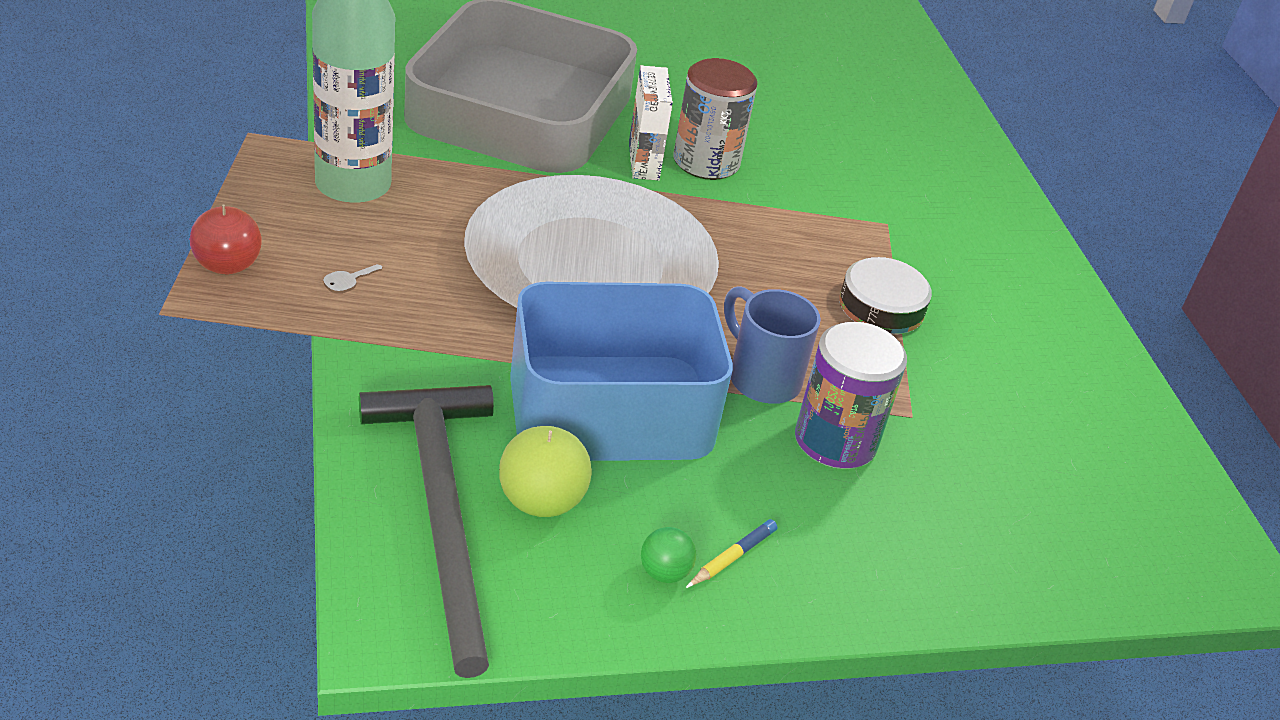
Query: Is the hammer at pixel (x=442, y=502) more distant from the camera than 0.52 m?
Result: yes
Query: Give me the range from the camera to the pen at pixel (x=734, y=552). (Unit: metres) Digits only.
Result: 1.15
Query: In three-dimensional space, how far apart are the mug at pixel (x=767, y=353) and the hammer at pixel (x=442, y=502), in metres? Digits only.
Result: 0.32
Query: please estimate depth for pixel (x=200, y=28)
(Unit: metres) Digits only.
Result: 2.82
